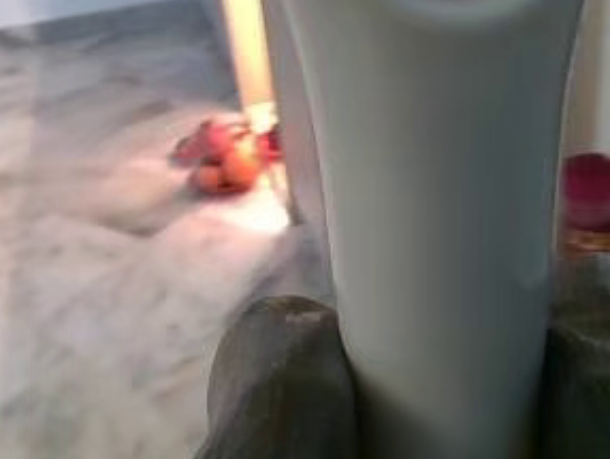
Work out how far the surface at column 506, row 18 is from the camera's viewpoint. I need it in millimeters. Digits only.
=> 63
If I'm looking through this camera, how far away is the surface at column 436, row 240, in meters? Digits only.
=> 0.071
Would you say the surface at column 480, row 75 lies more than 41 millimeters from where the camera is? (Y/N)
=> Y
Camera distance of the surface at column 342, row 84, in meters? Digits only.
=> 0.068
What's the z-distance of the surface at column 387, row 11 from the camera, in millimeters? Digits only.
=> 63
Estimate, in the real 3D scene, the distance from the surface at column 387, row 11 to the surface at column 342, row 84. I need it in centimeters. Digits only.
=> 0.7
